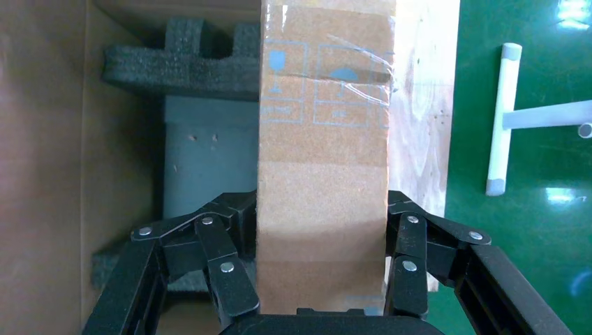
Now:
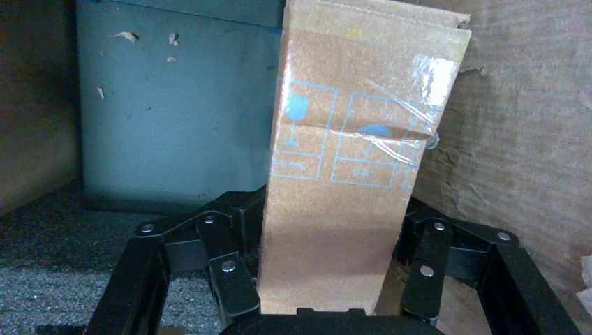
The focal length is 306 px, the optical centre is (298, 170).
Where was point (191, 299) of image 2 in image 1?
hidden
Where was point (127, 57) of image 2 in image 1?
[190, 148]
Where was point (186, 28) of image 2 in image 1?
[221, 132]
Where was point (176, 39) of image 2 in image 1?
[216, 137]
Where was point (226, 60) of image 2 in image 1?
[243, 147]
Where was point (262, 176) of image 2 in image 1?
hidden
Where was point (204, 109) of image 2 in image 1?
[231, 174]
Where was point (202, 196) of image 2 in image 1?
hidden
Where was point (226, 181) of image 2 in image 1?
hidden
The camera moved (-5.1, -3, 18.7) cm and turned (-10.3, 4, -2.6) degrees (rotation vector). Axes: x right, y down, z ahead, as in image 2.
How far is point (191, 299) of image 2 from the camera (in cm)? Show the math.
Same point in image 1: hidden, so can't triangulate
Depth ≈ 20.8 cm
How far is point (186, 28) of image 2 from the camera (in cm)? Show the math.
Same point in image 1: (221, 132)
Lens distortion: small
Without the rotation = (221, 132) rotated by (10.3, -4, 2.6) degrees = (197, 69)
Disparity in y = 69 - 28 = 41 px
Pixels from centre = 69 - 170 = -101 px
Depth = (focal length * move down - pixels from centre * move ahead) / disparity = (306 * (-3) - (-101) * 18.7) / 41 = (-918 - (-1888.7)) / 41 = 970.7 / 41 = 23.7 cm
